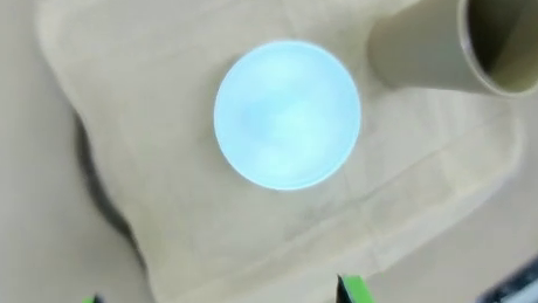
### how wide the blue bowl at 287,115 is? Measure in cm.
Roughly 11.6 cm

